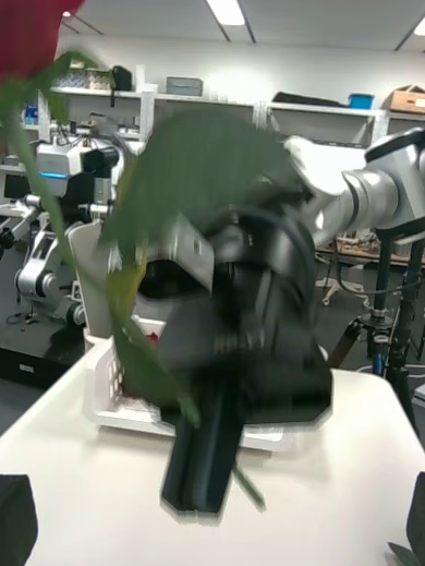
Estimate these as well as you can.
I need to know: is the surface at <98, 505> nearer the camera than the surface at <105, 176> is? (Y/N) Y
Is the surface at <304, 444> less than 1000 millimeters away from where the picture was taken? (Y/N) Y
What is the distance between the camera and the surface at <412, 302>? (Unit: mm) About 1129 millimeters
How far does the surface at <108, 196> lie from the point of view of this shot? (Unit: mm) About 2300 millimeters
